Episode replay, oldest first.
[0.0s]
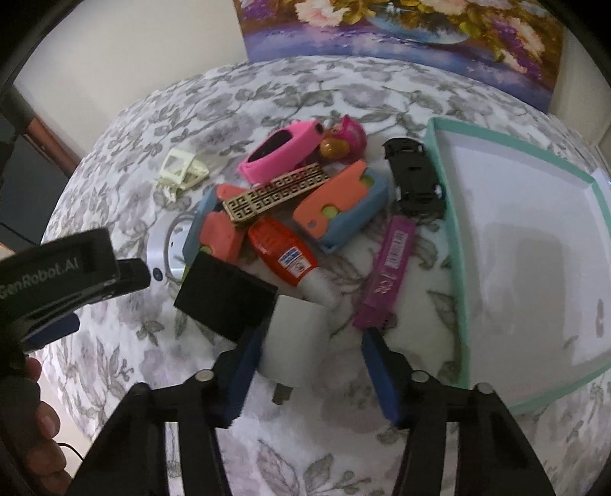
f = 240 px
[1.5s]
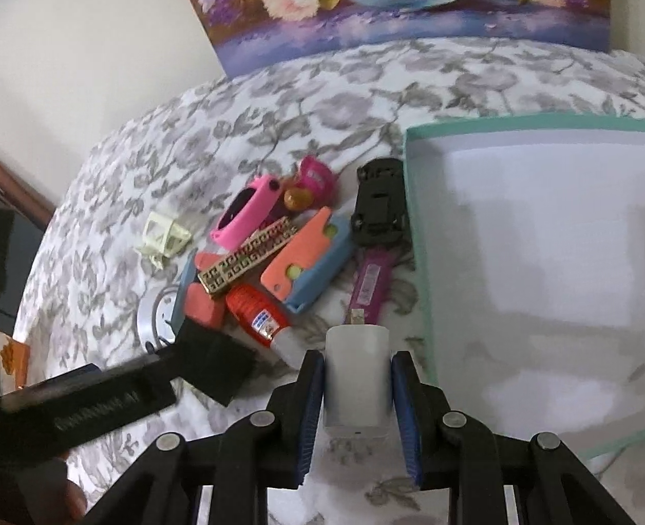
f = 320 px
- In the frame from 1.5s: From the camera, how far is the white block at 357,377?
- 10.6 centimeters
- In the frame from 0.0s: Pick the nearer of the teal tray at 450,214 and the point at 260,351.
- The point at 260,351
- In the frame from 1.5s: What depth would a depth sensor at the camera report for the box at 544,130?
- 19.1 centimeters
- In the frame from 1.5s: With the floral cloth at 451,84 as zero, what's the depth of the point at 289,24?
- 8.7 centimeters
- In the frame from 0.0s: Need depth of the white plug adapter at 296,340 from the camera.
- 10.6 centimeters
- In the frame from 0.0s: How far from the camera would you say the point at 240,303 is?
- 12.4 centimeters
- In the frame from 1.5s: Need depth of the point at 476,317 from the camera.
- 17.0 centimeters
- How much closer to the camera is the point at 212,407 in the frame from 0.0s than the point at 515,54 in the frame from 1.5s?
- 20.3 centimeters
